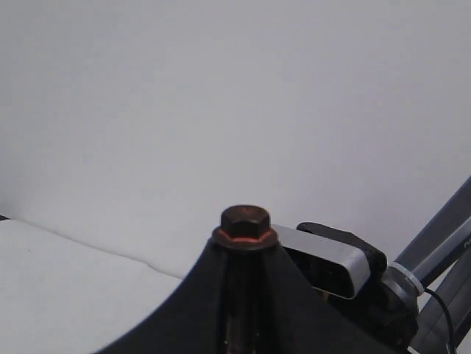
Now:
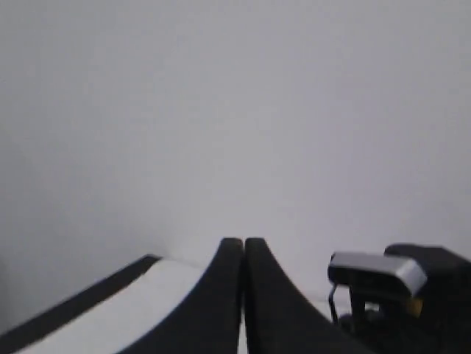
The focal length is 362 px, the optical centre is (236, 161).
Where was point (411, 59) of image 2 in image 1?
[305, 59]
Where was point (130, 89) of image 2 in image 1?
out of view
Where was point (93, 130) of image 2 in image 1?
out of view
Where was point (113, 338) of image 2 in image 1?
out of view
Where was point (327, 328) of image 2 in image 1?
on the gripper
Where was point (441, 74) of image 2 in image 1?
[330, 80]
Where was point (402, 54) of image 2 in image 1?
[298, 53]
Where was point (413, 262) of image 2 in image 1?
moved
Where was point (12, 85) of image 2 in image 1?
out of view
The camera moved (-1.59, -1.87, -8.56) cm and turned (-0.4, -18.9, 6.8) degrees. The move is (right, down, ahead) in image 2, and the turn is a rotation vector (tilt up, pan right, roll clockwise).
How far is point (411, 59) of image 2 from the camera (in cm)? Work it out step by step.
Same point in image 1: (305, 59)
Lens distortion: small
Corrected for the turn = (305, 59) rotated by (0.4, 18.9, -6.8) degrees = (427, 27)
Disparity in y = 27 − 59 = -32 px
Pixels from centre = 27 − 161 = -134 px
Depth = (focal length × move down − pixels from centre × move ahead) / disparity = (362 × (-1.87) − (-134) × (-8.56)) / (-32) = (-676.94 − 1147.04) / (-32) = -1823.98 / (-32) = 57.0 cm
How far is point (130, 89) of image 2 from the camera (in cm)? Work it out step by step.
Same point in image 1: out of view, so can't triangulate
Depth by eye ≈ 66.4 cm
